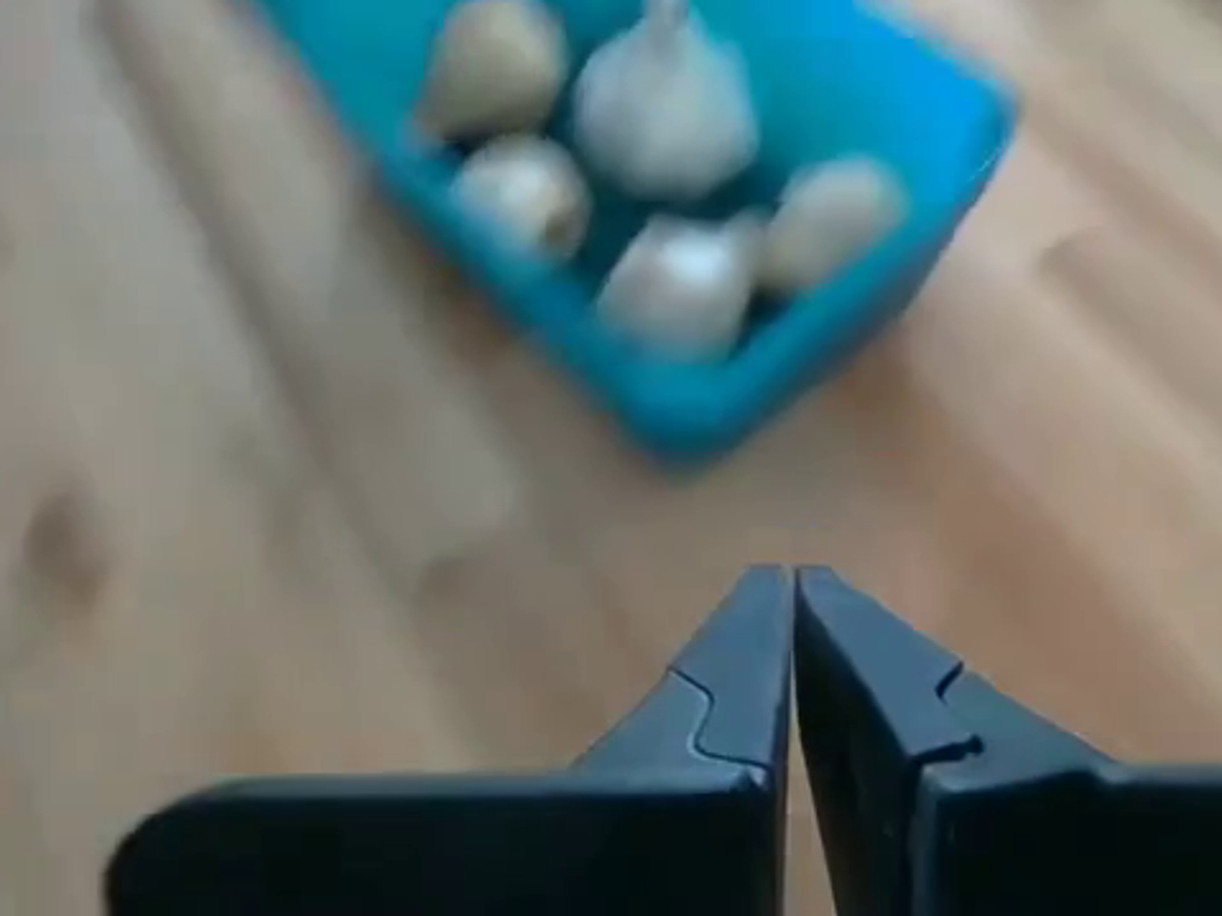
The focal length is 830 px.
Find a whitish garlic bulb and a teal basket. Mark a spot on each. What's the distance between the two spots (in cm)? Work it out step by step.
Whitish garlic bulb: at (667, 133), depth ≈ 24.2 cm
Teal basket: at (866, 90), depth ≈ 22.7 cm
Gap across the image ≈ 5.6 cm
Depth gap = 24.2 − 22.7 = 1.5 cm
Total distance = √(gap across the image² + depth gap²) = √(5.6² + 1.5²) = 5.8 cm
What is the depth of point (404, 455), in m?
0.235
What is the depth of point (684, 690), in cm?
6.9
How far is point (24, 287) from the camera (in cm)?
25.7
